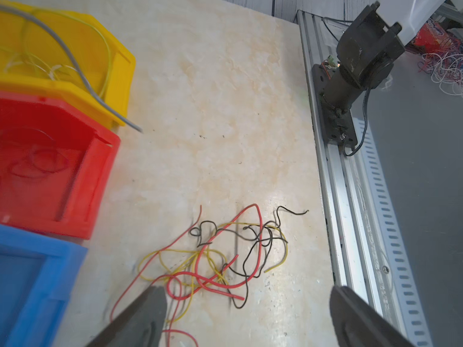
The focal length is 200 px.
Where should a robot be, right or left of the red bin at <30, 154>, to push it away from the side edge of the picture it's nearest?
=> left
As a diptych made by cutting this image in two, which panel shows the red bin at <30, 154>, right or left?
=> left
